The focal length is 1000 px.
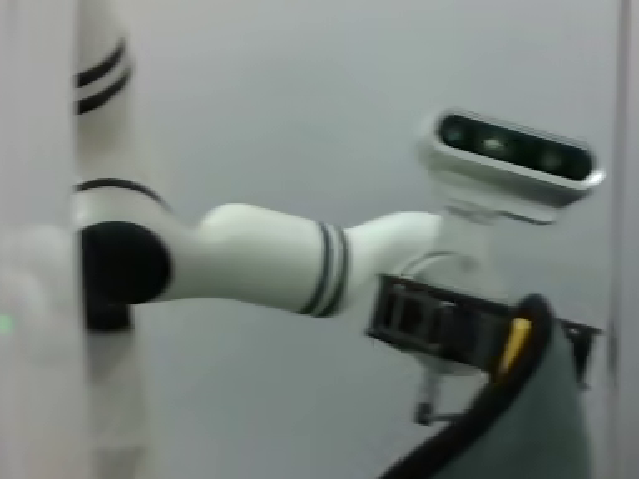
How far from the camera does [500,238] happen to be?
0.780 meters

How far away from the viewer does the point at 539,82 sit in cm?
74.5

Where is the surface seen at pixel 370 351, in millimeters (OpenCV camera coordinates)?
(41, 90, 804)

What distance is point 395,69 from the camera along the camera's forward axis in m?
0.746

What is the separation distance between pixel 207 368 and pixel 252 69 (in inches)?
9.58

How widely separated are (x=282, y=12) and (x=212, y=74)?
67 millimetres

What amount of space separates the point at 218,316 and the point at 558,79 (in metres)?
0.319

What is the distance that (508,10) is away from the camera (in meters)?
0.733

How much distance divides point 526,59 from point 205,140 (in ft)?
0.799

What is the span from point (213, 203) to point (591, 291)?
304 mm

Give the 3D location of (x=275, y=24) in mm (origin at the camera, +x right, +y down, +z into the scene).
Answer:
(-31, -155, 741)

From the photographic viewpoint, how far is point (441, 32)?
0.738m

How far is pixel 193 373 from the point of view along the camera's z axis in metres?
0.820

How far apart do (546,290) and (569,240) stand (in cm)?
4.4

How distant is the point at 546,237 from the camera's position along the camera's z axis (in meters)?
0.777

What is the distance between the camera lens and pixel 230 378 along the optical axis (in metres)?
0.820

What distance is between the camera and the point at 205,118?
2.485 ft

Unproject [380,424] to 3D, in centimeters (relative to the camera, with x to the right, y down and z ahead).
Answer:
(5.0, 15.4, 82.4)
